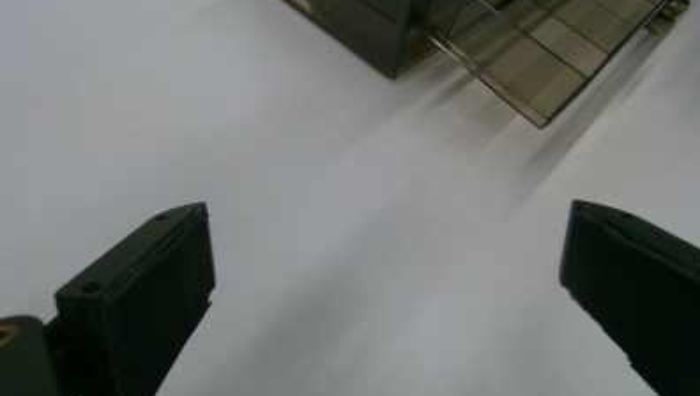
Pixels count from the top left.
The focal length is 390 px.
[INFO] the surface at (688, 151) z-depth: 21.5 centimetres.
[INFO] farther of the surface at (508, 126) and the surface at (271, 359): The surface at (508, 126).
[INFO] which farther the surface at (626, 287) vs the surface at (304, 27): The surface at (304, 27).
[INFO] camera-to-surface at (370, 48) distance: 22.1 centimetres.
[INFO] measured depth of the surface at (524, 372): 14.7 centimetres.
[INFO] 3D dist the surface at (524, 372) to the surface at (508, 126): 12.8 centimetres.
